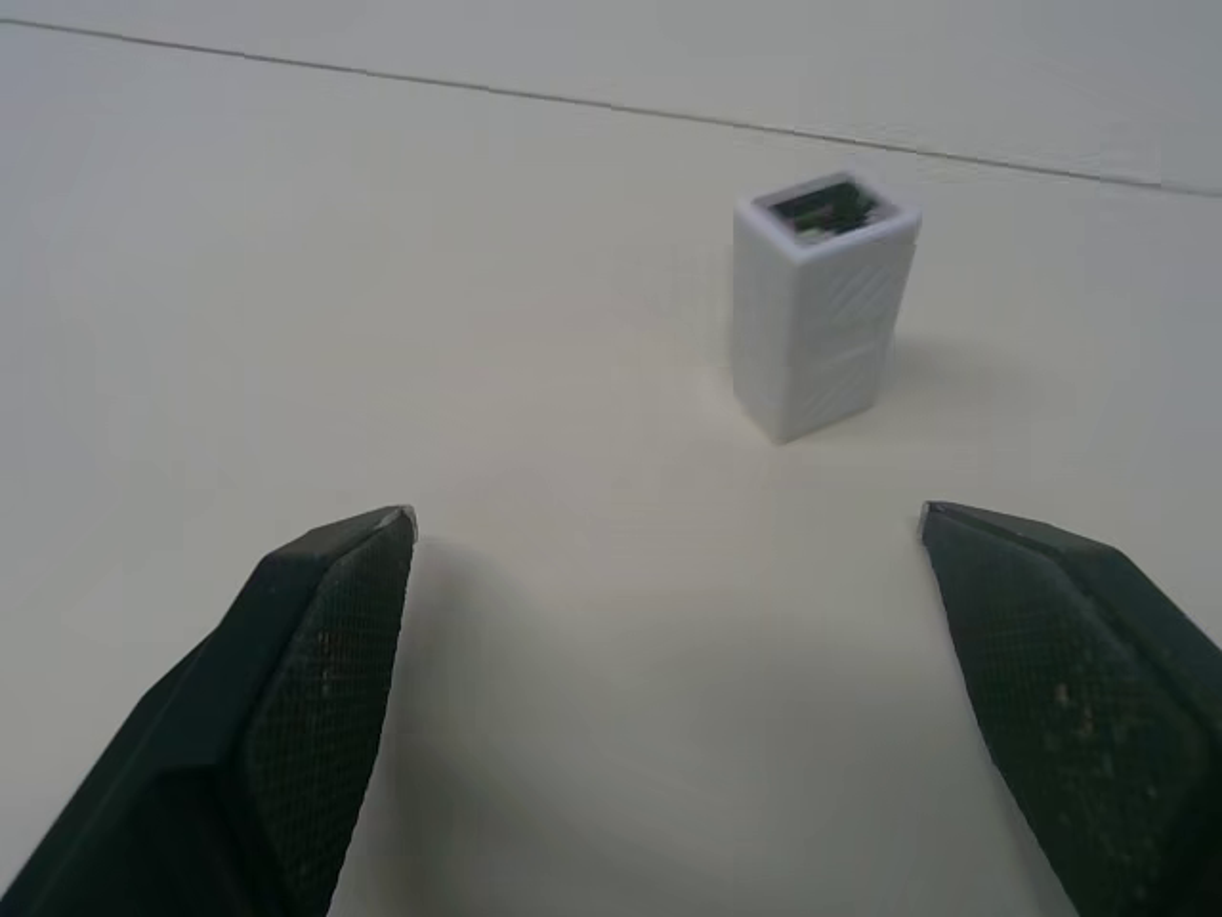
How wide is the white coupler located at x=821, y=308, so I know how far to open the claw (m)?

0.022 metres

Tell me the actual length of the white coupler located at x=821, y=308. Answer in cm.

3.6 centimetres

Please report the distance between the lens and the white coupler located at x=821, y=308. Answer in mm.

96 millimetres

